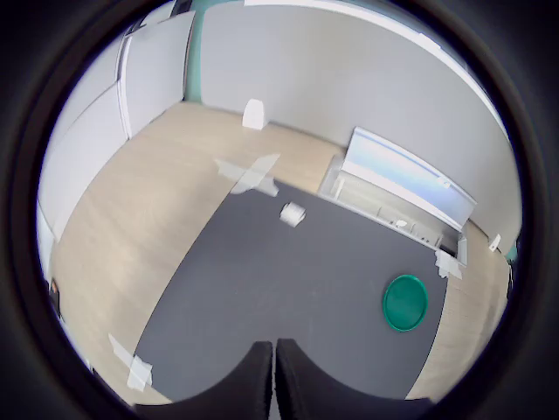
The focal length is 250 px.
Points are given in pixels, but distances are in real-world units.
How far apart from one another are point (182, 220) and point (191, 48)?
430mm

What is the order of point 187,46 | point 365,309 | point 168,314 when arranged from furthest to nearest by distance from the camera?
1. point 187,46
2. point 365,309
3. point 168,314

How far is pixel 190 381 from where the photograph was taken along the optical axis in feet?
0.646

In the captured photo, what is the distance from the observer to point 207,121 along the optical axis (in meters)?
0.468

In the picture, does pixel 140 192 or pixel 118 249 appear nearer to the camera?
pixel 118 249

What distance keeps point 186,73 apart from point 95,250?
0.473 m

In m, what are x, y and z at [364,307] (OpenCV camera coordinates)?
(0.104, 0.114, 0.277)

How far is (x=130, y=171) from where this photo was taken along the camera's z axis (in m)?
0.374

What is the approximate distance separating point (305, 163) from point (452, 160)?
0.922 feet

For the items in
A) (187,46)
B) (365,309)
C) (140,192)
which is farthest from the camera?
(187,46)

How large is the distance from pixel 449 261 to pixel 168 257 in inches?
17.79

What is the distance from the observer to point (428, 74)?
213 mm

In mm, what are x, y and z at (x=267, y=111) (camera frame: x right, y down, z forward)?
(-27, -200, 433)

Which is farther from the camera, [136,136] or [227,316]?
[136,136]

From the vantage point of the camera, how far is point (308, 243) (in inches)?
12.74

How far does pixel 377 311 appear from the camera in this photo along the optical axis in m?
0.274

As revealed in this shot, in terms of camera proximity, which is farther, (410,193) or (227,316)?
(410,193)

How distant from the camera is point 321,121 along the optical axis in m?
0.400

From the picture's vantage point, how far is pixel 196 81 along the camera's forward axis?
478 mm

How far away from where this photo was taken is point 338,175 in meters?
0.407

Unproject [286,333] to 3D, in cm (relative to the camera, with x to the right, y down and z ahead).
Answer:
(0.6, 13.3, 25.4)

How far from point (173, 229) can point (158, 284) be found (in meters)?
0.085

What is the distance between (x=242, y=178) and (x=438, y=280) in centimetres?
36.3
